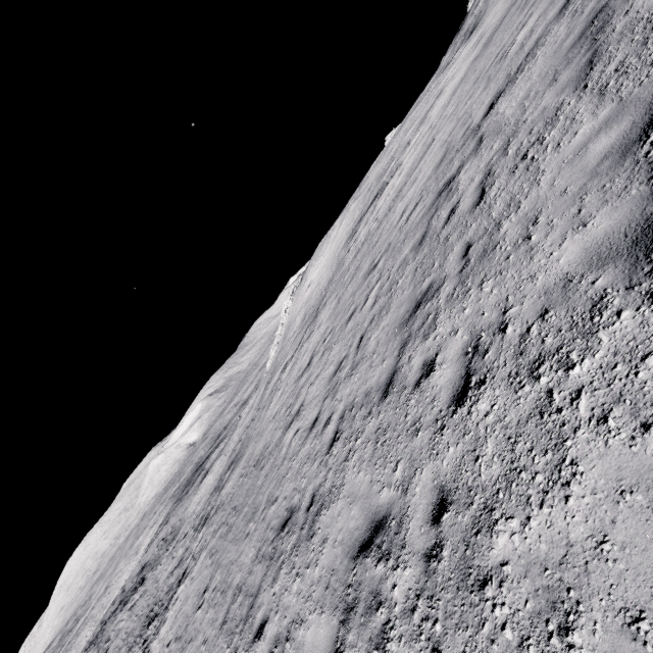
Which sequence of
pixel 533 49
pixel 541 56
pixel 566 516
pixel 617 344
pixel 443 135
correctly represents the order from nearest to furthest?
pixel 566 516, pixel 617 344, pixel 541 56, pixel 533 49, pixel 443 135

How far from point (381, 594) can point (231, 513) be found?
1357 cm

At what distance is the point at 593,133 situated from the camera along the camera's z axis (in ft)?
13.3

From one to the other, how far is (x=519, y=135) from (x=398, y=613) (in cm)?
750

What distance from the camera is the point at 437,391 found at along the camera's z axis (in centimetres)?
451

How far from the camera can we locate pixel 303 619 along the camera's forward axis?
493 cm

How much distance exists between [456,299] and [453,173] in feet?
16.8

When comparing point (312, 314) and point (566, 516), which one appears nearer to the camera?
point (566, 516)

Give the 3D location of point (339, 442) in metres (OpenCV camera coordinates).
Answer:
(0.27, 2.49, 7.01)

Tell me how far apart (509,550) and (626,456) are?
1136 mm

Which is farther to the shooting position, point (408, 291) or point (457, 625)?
point (408, 291)

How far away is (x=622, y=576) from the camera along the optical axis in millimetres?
1899

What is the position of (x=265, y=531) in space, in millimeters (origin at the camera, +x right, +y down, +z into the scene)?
(-1647, 5551, 8859)

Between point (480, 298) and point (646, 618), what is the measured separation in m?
3.51

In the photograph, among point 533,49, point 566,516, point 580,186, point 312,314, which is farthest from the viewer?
point 312,314

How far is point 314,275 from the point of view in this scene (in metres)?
28.8

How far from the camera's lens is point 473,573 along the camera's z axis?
9.05 ft

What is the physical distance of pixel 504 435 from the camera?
3.13 m

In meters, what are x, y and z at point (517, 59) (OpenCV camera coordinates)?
(4.96, -6.91, 8.46)

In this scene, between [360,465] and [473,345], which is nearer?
[473,345]

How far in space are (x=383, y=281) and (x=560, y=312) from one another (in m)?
6.84

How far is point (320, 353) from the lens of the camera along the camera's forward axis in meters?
13.4

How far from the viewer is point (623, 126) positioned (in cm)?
362
